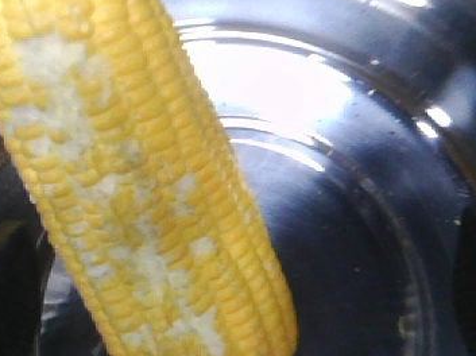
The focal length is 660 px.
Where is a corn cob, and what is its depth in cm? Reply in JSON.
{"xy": [117, 144], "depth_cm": 15.6}
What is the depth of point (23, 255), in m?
0.113
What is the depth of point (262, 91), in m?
0.248
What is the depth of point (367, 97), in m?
0.240
